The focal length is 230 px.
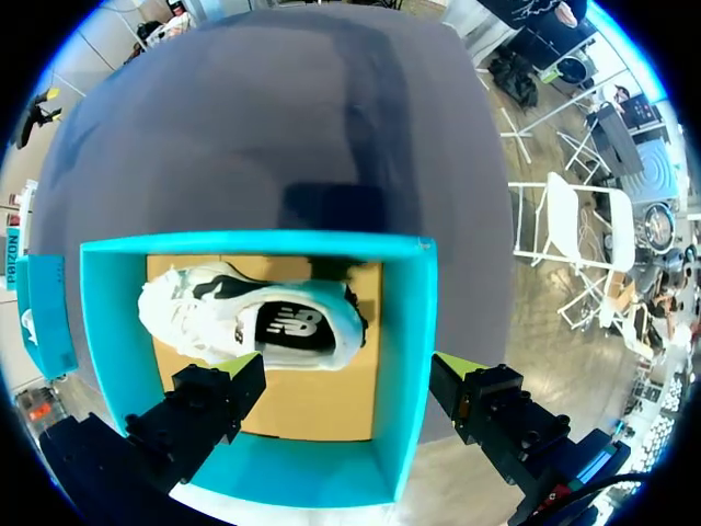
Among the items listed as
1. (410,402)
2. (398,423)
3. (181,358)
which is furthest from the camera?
(181,358)

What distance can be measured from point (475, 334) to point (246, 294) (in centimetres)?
32.6

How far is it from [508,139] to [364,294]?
170.7 centimetres

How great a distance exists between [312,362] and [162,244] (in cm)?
16.7

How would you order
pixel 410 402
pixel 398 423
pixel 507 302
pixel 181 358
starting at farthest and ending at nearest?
pixel 507 302 → pixel 181 358 → pixel 398 423 → pixel 410 402

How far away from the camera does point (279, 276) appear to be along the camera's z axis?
280 mm

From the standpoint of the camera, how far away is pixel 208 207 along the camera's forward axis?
0.896ft

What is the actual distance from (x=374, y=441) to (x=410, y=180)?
38.7cm

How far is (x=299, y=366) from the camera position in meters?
0.19

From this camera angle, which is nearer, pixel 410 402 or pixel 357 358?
pixel 410 402

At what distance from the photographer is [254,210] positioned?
0.28 m

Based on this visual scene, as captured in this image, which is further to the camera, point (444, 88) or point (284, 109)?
point (444, 88)

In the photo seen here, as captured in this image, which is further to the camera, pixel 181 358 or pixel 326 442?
pixel 326 442

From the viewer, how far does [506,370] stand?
7.1 cm

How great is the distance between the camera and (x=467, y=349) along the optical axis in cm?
31.4

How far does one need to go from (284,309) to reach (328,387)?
13.5 centimetres

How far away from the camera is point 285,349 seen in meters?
0.23

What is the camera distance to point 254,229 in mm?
281

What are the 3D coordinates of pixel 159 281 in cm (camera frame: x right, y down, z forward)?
(-22.1, 1.5, 20.3)

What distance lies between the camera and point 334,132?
0.945ft

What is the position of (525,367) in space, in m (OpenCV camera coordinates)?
(1.297, 0.729, 1.221)

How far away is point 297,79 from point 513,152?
5.249 ft

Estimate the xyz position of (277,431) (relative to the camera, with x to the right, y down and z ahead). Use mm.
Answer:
(-109, 249, 279)
